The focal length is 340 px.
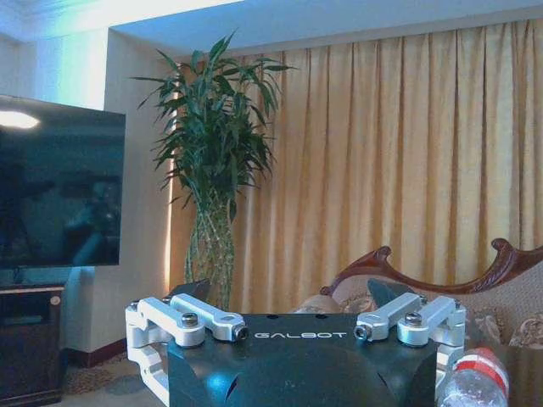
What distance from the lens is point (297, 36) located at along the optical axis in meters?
2.352

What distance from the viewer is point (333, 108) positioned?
248.8cm

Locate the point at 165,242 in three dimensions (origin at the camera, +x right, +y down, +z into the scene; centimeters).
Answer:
(-92.3, 30.1, 284.3)

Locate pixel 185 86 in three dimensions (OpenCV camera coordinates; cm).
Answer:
(-52.0, -72.0, 197.0)

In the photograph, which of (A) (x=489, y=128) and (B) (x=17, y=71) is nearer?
(A) (x=489, y=128)

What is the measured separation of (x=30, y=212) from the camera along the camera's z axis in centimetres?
181.7

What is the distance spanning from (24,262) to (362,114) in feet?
7.581

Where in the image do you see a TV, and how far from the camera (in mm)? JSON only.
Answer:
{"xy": [59, 191], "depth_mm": 1891}

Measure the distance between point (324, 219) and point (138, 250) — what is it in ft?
4.726

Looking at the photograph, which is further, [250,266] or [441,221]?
[250,266]

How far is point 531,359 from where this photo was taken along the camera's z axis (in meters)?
0.582

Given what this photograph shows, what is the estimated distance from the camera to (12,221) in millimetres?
1777

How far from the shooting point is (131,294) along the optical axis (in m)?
2.465

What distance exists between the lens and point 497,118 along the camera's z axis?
82.69 inches

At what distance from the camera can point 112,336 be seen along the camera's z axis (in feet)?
7.665

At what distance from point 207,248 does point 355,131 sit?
4.394 feet

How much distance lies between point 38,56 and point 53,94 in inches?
13.49

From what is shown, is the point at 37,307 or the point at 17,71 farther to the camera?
the point at 17,71
